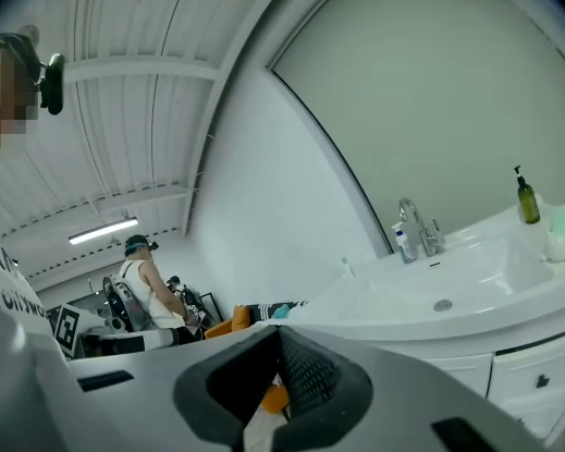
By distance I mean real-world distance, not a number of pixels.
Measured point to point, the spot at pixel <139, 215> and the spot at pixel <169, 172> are 1133 mm apart.
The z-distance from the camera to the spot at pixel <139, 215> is 2421 mm.
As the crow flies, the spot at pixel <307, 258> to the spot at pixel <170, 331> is 995 mm.
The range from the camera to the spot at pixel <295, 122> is 958 mm.
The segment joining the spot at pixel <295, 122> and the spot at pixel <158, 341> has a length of 1158 mm.
